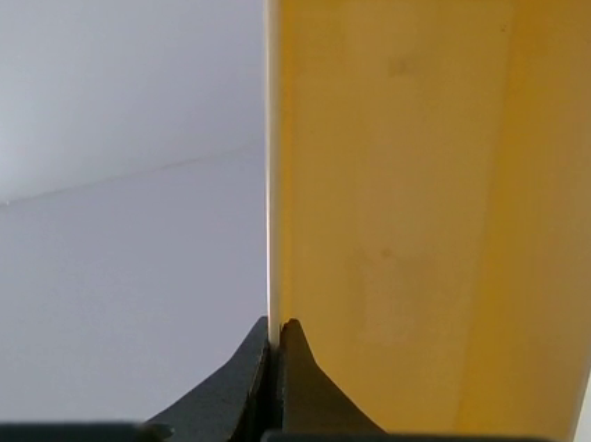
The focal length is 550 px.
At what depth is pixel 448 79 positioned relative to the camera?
16.7 centimetres

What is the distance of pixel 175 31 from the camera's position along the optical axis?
59.0 cm

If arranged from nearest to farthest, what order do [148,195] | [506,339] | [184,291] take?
[506,339], [184,291], [148,195]

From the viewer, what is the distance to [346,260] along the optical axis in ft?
0.607

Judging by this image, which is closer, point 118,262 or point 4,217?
point 118,262

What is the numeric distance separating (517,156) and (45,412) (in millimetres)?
727

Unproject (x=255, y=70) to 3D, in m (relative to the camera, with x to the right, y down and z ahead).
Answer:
(-0.047, -0.177, 0.657)

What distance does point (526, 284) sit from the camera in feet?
0.519

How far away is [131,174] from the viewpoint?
80.8cm

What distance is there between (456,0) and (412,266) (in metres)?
0.083

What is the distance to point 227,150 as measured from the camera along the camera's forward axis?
2.604ft

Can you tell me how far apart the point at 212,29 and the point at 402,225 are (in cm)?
47.8

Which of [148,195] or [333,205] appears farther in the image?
[148,195]

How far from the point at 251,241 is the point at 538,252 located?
603 mm

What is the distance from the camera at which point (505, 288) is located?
0.558 feet

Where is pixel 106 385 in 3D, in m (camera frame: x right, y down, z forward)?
(-0.249, 0.217, 0.704)

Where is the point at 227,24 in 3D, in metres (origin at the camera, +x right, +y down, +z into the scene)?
(-0.072, -0.207, 0.589)

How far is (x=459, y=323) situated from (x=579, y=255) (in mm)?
66

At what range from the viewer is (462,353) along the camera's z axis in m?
0.194

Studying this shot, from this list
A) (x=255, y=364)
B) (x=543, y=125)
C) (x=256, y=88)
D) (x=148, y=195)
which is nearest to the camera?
(x=255, y=364)

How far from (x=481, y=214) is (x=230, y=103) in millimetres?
566

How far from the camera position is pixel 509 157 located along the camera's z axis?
166 mm
